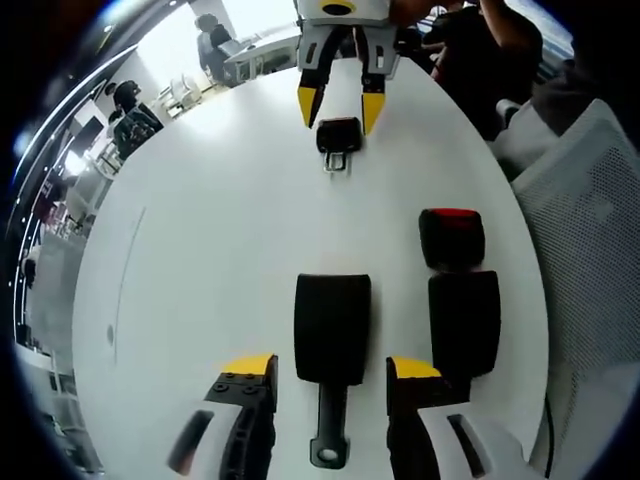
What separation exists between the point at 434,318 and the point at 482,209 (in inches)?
5.06

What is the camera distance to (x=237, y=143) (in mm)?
271

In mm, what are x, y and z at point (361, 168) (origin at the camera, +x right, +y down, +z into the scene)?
(34, -90, 208)

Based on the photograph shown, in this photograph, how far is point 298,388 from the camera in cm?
14.2

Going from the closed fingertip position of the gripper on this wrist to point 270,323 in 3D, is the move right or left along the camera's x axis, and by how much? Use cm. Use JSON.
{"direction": "left", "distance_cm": 5.3}

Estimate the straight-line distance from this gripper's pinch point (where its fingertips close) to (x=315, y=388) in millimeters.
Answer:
54

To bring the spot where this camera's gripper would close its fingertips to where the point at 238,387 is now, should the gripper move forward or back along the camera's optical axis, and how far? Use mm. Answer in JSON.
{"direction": "back", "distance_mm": 46}

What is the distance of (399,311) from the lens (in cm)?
15.2

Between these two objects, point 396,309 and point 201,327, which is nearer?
point 396,309

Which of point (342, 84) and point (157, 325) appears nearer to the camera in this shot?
point (157, 325)

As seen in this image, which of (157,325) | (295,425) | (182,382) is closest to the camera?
(295,425)

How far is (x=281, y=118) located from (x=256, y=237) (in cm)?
20.9

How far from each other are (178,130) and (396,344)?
2.081ft

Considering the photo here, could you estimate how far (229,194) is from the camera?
0.753 feet

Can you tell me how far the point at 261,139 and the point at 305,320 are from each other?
25.7cm

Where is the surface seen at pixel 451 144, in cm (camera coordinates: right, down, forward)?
(15.0, -13.5, 20.3)

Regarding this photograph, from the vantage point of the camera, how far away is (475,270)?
0.494 feet

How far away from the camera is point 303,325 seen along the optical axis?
0.134 meters

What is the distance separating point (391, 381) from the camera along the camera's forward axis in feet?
0.261

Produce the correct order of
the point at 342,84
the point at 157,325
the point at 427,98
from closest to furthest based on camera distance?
the point at 157,325
the point at 427,98
the point at 342,84

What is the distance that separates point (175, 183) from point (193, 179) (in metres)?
0.052

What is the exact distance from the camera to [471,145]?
0.653 feet

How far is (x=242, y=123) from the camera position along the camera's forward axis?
0.969ft

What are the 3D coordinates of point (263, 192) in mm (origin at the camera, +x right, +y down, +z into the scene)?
(-73, -68, 219)

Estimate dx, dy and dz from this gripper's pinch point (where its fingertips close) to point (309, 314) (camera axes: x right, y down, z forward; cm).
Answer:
(-1.6, -1.9, 2.0)

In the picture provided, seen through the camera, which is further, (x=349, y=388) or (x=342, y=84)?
(x=342, y=84)

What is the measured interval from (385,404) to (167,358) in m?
0.231
